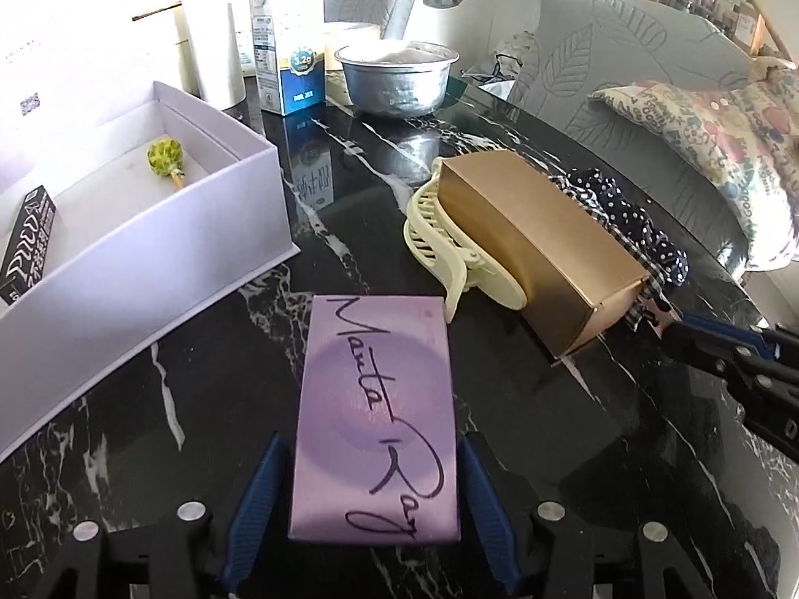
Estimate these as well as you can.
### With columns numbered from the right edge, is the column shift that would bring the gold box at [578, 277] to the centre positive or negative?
Positive

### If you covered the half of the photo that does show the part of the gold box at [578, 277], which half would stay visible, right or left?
Left

